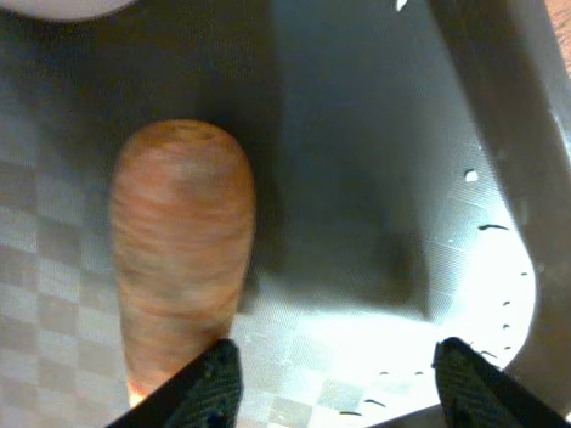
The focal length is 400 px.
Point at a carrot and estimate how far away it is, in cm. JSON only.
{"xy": [181, 196], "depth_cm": 7.8}
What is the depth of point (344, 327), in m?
0.11
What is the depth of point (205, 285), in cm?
8.6
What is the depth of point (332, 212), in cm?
9.6
